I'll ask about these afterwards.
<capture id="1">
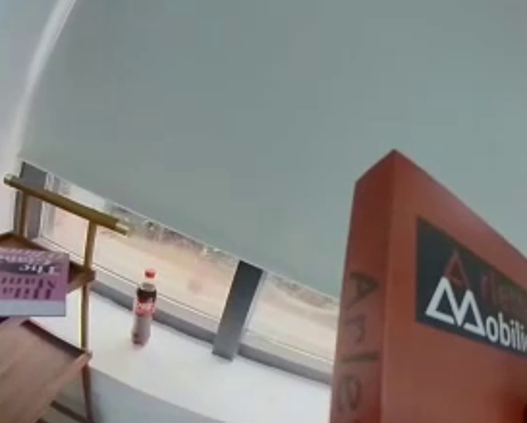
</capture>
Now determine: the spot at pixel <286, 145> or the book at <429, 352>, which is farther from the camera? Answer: the spot at pixel <286, 145>
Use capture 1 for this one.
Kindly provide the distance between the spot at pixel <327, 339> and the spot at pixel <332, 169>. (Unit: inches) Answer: ~25.1 in
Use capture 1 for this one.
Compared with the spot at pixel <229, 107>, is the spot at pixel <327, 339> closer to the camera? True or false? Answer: false
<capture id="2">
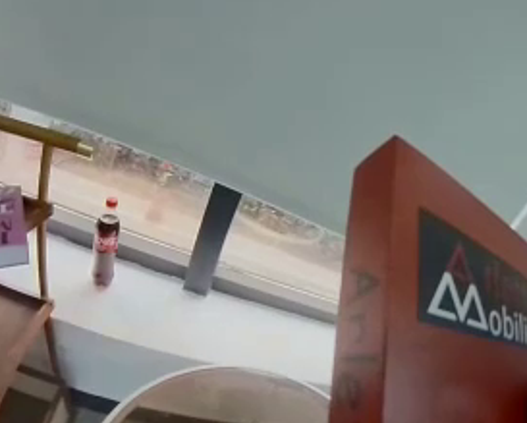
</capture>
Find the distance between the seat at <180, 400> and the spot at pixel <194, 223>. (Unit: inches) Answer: ~22.7 in
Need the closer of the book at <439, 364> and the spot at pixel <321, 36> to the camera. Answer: the book at <439, 364>
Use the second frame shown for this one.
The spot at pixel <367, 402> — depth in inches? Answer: ~3.0 in
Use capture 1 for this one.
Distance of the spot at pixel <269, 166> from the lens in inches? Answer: ~31.3 in
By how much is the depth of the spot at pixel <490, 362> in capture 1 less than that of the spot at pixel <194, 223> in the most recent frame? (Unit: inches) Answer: 36.4 in
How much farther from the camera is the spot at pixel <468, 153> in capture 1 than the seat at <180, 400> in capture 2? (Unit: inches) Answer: 4.6 in
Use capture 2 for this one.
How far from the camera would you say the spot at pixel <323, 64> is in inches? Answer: ~26.2 in
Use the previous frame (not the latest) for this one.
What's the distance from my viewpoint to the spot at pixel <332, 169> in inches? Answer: ~29.8 in
